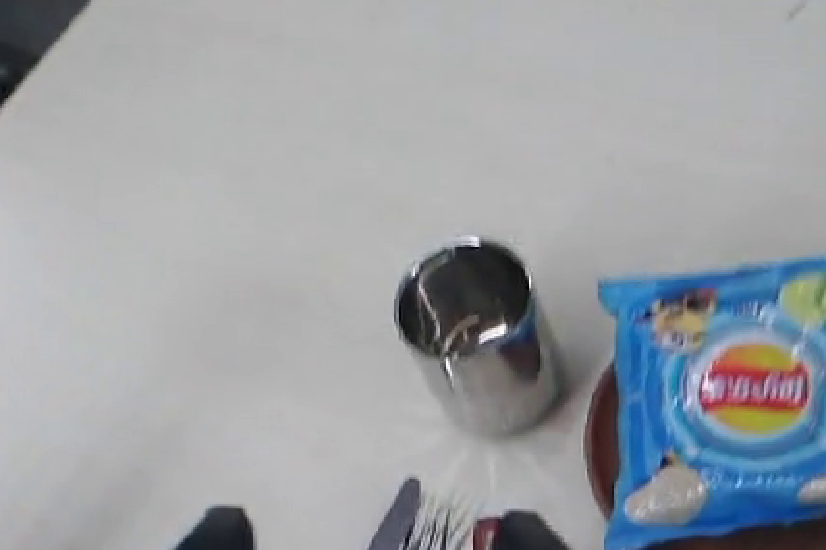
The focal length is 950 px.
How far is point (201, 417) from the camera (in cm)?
56.6
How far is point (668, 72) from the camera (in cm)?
57.1
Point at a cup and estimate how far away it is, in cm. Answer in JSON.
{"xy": [469, 319], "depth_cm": 46.3}
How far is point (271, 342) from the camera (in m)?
0.576
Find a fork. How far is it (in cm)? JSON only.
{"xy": [431, 549], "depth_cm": 46.8}
